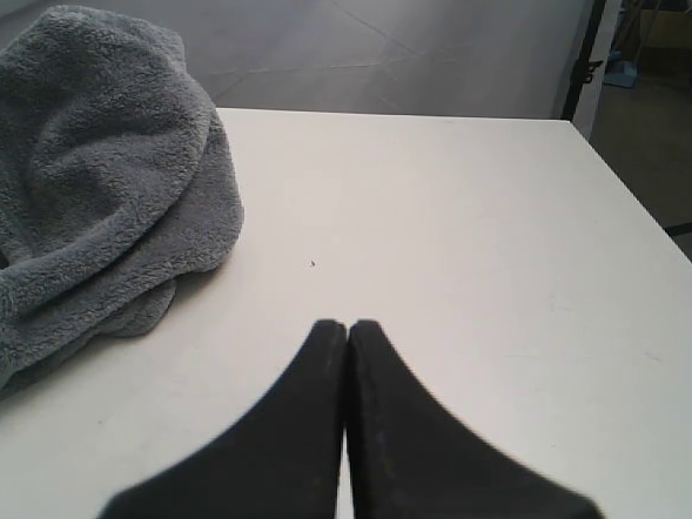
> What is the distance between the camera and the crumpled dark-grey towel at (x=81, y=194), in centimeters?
roughly 33.9 centimeters
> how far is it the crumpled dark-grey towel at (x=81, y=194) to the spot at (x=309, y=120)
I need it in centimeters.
roughly 31.9 centimeters
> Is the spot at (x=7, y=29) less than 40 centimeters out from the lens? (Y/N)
N
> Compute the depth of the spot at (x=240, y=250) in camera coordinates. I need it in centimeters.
roughly 41.6 centimeters
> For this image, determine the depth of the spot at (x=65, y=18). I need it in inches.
roughly 13.3 inches
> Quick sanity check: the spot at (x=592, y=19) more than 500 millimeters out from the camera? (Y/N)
Y
